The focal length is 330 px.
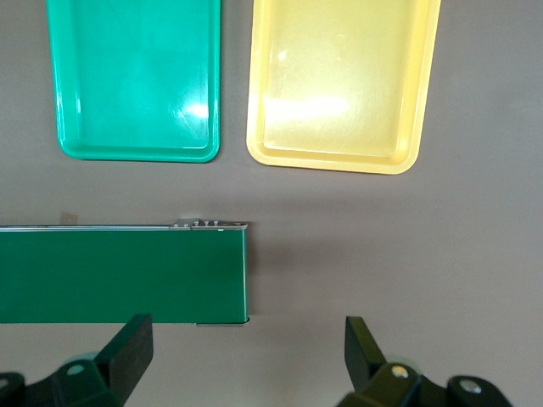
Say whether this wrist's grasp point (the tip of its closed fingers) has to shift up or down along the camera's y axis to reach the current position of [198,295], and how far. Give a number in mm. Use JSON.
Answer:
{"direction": "down", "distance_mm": 79}

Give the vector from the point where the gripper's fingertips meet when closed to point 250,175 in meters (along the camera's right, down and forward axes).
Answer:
(-0.027, -0.108, 0.373)

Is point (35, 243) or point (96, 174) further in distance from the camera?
point (96, 174)

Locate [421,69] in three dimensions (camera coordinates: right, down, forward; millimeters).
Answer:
(220, -203, 486)

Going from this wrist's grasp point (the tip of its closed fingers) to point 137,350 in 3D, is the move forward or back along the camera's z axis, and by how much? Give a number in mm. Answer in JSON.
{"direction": "back", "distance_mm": 30}

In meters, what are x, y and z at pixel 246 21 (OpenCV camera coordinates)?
(-0.042, -0.280, 0.498)

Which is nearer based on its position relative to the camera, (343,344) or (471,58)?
(471,58)

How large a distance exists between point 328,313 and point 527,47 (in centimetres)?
52.7

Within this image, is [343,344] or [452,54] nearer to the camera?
[452,54]

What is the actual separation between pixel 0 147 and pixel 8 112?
2.31 inches

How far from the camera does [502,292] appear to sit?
567 millimetres

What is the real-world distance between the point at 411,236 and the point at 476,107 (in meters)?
0.23

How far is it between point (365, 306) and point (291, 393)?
0.705ft

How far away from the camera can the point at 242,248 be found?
1.616 feet

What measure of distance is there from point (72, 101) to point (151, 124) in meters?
0.13

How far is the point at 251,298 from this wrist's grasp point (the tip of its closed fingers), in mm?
423

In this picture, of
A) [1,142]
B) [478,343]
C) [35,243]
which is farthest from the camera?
[478,343]

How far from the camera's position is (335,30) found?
0.50 meters

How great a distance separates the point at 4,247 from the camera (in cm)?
48.9

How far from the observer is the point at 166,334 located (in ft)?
1.92

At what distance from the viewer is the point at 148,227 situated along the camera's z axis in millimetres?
490

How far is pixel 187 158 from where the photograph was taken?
1.680 feet

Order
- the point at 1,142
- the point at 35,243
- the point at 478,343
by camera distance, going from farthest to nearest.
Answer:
the point at 478,343 → the point at 1,142 → the point at 35,243

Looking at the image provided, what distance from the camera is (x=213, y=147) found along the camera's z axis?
513 millimetres

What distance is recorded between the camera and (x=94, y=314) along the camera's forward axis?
50.4 centimetres

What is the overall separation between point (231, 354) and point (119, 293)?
227mm

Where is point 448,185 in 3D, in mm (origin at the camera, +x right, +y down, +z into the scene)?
(287, -32, 536)
